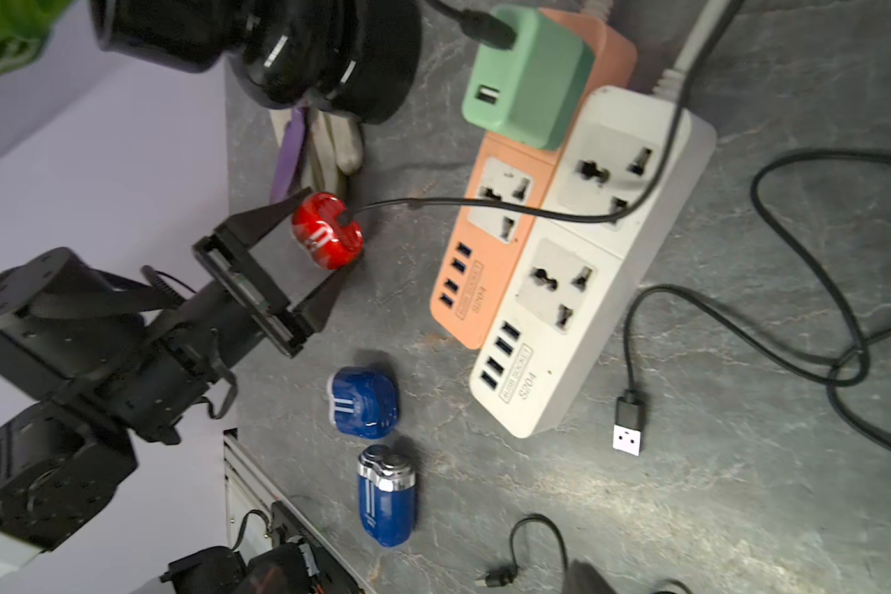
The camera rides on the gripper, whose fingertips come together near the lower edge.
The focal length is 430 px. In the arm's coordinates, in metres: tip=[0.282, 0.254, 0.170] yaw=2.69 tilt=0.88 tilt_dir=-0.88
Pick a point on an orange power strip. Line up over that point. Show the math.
Orange power strip: at (488, 254)
Where the gripper would land: (675, 431)
Error right in the picture ≈ -0.089 m
Error up in the picture ≈ 0.079 m
Picture right, in the arm's axes = (cos(yaw), sin(yaw)) = (cos(2.69), sin(2.69)) = (-0.900, 0.436)
Picture up, in the arm's axes = (-sin(yaw), cos(yaw)) = (-0.436, -0.900)
Move = error right × picture right + error up × picture up = -0.089 × (-0.900, 0.436) + 0.079 × (-0.436, -0.900) = (0.046, -0.110) m
New position = tip + move = (0.282, 0.254) + (0.046, -0.110) = (0.328, 0.144) m
Distance to move = √(0.046² + (-0.110)²) = 0.119 m
Lined up before the move (within 0.02 m)? 0.119 ≥ 0.02, so no
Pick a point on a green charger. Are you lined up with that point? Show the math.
Green charger: at (529, 81)
Where the gripper would land: (675, 431)
Error right in the picture ≈ -0.042 m
Error up in the picture ≈ 0.137 m
Picture right, in the arm's axes = (cos(yaw), sin(yaw)) = (cos(2.69), sin(2.69)) = (-0.900, 0.436)
Picture up, in the arm's axes = (-sin(yaw), cos(yaw)) = (-0.436, -0.900)
Move = error right × picture right + error up × picture up = -0.042 × (-0.900, 0.436) + 0.137 × (-0.436, -0.900) = (-0.022, -0.142) m
New position = tip + move = (0.282, 0.254) + (-0.022, -0.142) = (0.260, 0.112) m
Distance to move = √((-0.022)² + (-0.142)²) = 0.144 m
Lined up (within 0.02 m)? 0.144 ≥ 0.02, so no
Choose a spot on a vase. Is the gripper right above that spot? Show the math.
Vase: at (309, 34)
Where the gripper would land: (675, 431)
Error right in the picture ≈ -0.186 m
Error up in the picture ≈ 0.200 m
Picture right, in the arm's axes = (cos(yaw), sin(yaw)) = (cos(2.69), sin(2.69)) = (-0.900, 0.436)
Picture up, in the arm's axes = (-sin(yaw), cos(yaw)) = (-0.436, -0.900)
Move = error right × picture right + error up × picture up = -0.186 × (-0.900, 0.436) + 0.200 × (-0.436, -0.900) = (0.080, -0.261) m
New position = tip + move = (0.282, 0.254) + (0.080, -0.261) = (0.362, -0.007) m
Distance to move = √(0.080² + (-0.261)²) = 0.273 m
Lined up (within 0.02 m)? 0.273 ≥ 0.02, so no
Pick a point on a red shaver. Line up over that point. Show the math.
Red shaver: at (328, 231)
Where the gripper would land: (675, 431)
Error right in the picture ≈ -0.238 m
Error up in the picture ≈ 0.100 m
Picture right, in the arm's axes = (cos(yaw), sin(yaw)) = (cos(2.69), sin(2.69)) = (-0.900, 0.436)
Picture up, in the arm's axes = (-sin(yaw), cos(yaw)) = (-0.436, -0.900)
Move = error right × picture right + error up × picture up = -0.238 × (-0.900, 0.436) + 0.100 × (-0.436, -0.900) = (0.171, -0.194) m
New position = tip + move = (0.282, 0.254) + (0.171, -0.194) = (0.453, 0.060) m
Distance to move = √(0.171² + (-0.194)²) = 0.259 m
Lined up before the move (within 0.02 m)? 0.259 ≥ 0.02, so no
